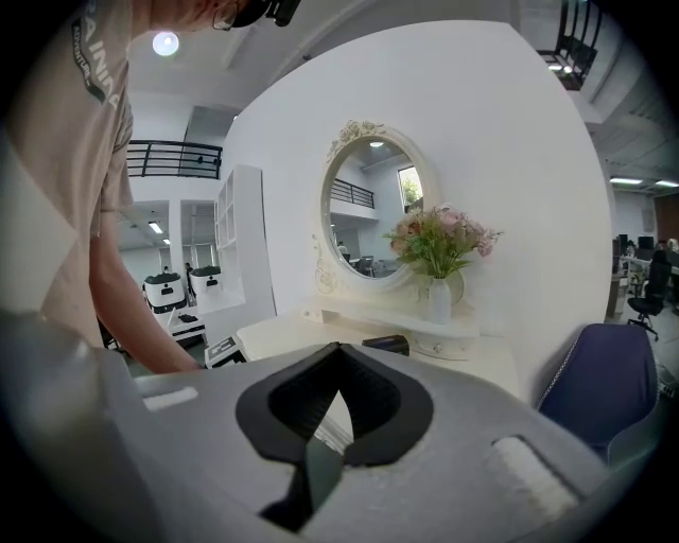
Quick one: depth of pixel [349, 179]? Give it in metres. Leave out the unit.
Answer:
0.635
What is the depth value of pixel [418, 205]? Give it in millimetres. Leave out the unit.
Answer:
468
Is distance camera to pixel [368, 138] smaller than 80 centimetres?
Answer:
yes
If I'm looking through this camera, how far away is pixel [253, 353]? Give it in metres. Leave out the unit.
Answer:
0.467
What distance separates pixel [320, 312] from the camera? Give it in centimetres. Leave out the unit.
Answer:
66.9
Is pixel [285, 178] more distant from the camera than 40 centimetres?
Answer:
yes
